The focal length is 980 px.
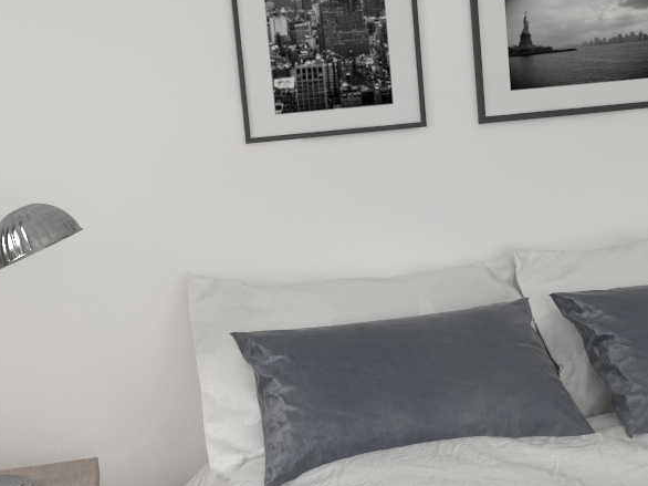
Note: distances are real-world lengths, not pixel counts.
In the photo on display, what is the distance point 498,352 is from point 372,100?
90cm

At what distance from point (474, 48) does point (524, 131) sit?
295mm

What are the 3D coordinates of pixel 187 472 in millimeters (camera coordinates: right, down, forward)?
(-408, 685, 2880)

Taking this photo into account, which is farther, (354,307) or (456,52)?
(456,52)

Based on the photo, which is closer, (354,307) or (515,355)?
(515,355)

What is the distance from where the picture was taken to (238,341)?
2.56 metres

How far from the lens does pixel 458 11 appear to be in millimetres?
2994

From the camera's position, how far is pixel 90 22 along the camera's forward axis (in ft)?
9.08

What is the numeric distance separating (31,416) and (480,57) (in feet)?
5.57

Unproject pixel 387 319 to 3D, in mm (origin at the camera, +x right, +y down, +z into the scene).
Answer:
(166, 201, 2575)

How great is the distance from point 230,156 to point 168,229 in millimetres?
279

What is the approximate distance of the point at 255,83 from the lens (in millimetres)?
2869

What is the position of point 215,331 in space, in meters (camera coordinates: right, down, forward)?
(-0.29, 0.24, 2.62)

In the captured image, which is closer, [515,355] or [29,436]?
[515,355]

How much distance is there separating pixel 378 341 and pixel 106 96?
106cm

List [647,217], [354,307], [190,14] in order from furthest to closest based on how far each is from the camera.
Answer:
[647,217] > [190,14] > [354,307]

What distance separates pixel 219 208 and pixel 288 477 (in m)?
0.93

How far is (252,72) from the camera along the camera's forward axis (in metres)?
2.87

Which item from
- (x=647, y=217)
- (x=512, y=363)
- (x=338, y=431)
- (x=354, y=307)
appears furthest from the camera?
(x=647, y=217)

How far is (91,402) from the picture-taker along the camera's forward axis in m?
2.81

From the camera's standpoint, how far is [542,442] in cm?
231

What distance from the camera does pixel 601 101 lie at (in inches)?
122

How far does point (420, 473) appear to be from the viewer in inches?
84.7
